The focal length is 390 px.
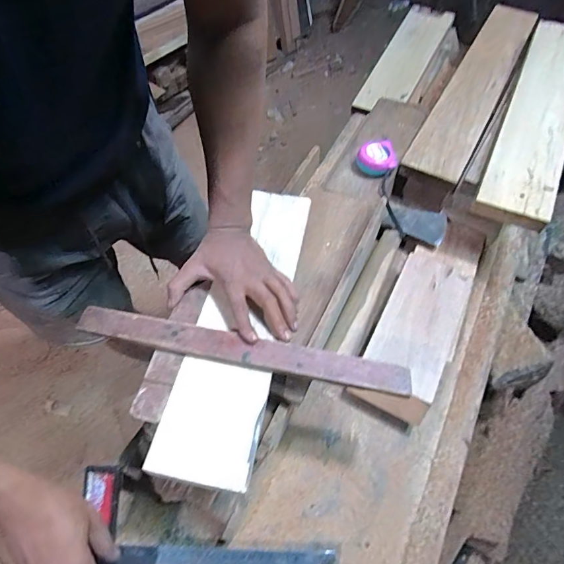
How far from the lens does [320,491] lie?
0.508 metres

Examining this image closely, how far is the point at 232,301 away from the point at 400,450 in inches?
12.42

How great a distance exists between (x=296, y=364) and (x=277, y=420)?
78mm

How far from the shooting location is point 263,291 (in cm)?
48.6

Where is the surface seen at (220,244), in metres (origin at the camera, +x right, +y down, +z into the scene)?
(-0.080, -0.048, 0.511)

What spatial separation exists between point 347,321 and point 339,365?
0.191 m

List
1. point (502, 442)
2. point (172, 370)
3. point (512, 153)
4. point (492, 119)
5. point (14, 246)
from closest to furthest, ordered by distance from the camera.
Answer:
point (172, 370) < point (14, 246) < point (512, 153) < point (492, 119) < point (502, 442)

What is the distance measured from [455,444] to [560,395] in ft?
2.802

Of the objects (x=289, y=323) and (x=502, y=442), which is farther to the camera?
(x=502, y=442)

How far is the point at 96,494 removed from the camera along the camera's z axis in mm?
450

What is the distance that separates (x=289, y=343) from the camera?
46.6 centimetres

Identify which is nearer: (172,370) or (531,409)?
(172,370)

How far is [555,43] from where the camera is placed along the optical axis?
922mm

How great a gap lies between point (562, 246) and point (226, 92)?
0.900 meters

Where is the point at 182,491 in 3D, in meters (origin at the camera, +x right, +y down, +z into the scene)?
(-0.124, 0.260, 0.471)

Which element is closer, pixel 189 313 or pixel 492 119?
pixel 189 313

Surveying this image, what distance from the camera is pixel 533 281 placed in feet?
3.227

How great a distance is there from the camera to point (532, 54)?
0.930 meters

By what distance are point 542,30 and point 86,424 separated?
155.5 centimetres

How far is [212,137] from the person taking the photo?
1.551 ft

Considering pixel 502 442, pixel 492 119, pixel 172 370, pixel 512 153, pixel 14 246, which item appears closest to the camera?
pixel 172 370

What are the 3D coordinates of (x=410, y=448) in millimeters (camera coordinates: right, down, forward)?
(177, 232, 550)

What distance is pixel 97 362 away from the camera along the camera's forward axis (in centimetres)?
119.4
